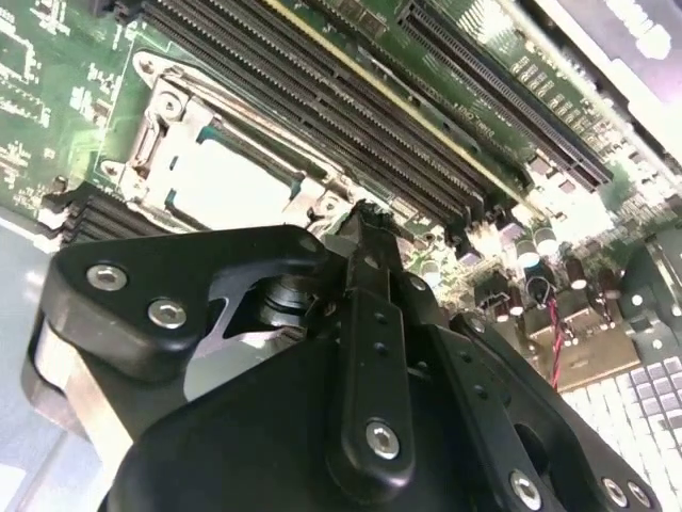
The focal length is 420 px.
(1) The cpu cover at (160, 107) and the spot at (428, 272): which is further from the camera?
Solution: the spot at (428, 272)
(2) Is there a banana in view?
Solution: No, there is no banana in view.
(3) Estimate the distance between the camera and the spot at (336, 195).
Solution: 16.8 cm
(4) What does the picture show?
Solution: A black robotic gripper is held over a green computer motherboard with a processor socket and several long slots.
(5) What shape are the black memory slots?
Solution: Long and narrow
